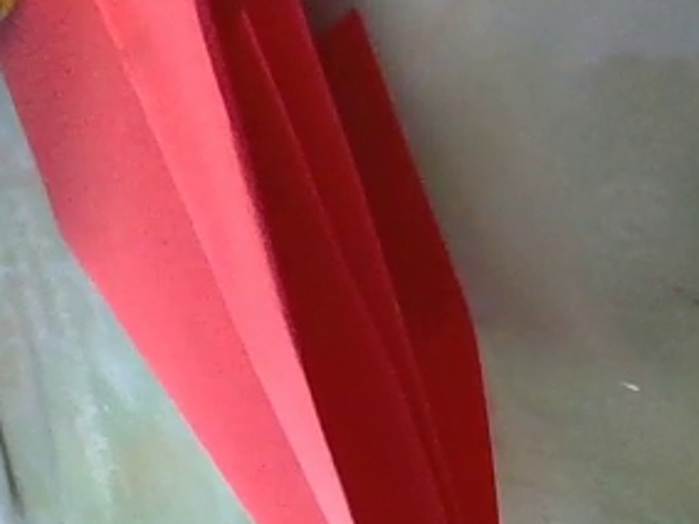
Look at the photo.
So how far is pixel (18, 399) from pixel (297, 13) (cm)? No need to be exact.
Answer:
16 centimetres.
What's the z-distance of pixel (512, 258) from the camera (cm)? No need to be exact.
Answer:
9 centimetres.
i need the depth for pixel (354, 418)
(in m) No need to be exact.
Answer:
0.10 metres.
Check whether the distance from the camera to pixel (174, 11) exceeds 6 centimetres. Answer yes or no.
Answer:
Yes.
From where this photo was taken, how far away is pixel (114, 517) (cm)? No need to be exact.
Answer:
20 centimetres.
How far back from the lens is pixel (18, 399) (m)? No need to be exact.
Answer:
0.23 metres.
